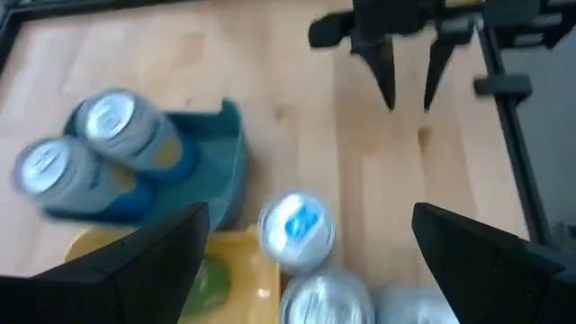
A person facing toward the camera: which side of the blue-tabbed soda can at (122, 126) is the green can at (211, 287) on for them, left or right? Left
To bring the blue-tabbed soda can at (122, 126) and the gripper together by moving only the blue-tabbed soda can at (122, 126), which way should it go in the camera view: right or left? Right
Would a rightward sideways sweep of the gripper, in the camera's view, be the direction that could clip the green can at (211, 287)? No
